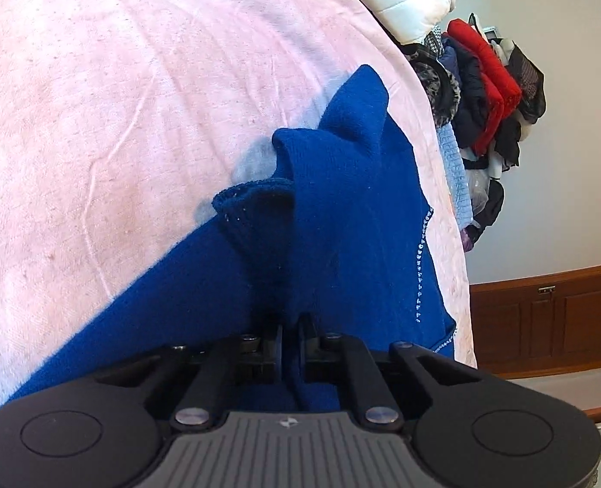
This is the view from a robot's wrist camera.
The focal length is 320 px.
Input: Does the camera see the spot at (x=248, y=227) at a greater distance than the spot at (x=410, y=89)? (Y/N)
Output: N
Input: Which sits further from the lens, the spot at (x=284, y=109) or the spot at (x=477, y=384)?
Output: the spot at (x=284, y=109)
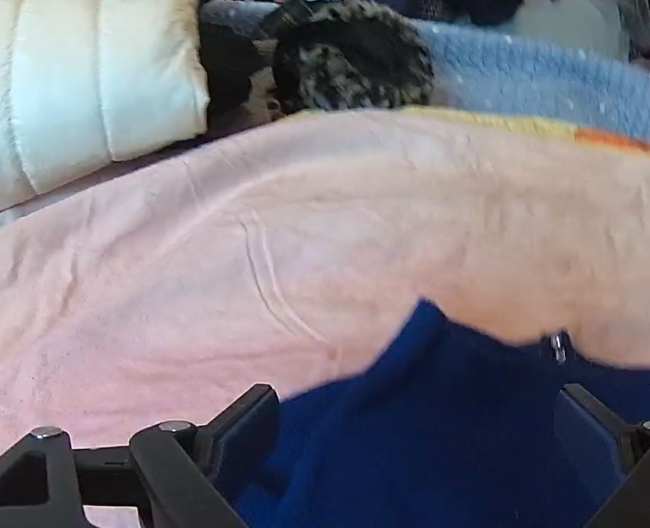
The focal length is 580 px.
Input: Does the camera see the spot at (x=457, y=472) at a greater distance than the spot at (x=423, y=291)? (Y/N)
Output: N
Input: Which sits further from the lens, the spot at (x=476, y=80) or the spot at (x=268, y=57)?
Output: the spot at (x=476, y=80)
